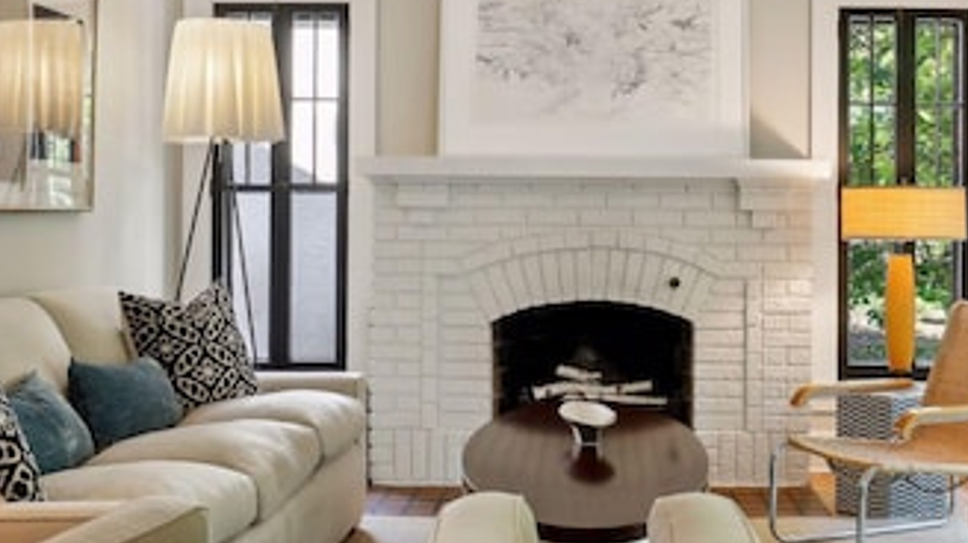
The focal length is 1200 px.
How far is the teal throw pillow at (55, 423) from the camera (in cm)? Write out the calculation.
Endpoints: (29, 372), (72, 468)
Physical span ≈ 28.1 cm
Apparent span = sqrt((72 - 29)^2 + (468 - 372)^2) = 105 px
Distance = focal length * physical span / apparent span = 1200 * 28.1 / 105 = 321.1 cm
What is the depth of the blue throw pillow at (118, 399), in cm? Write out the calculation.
Endpoints: (71, 405), (183, 405)
Physical span ≈ 34.7 cm
Apparent span = 183 - 71 = 112 px
Distance = focal length * physical span / apparent span = 1200 * 34.7 / 112 = 371.8 cm
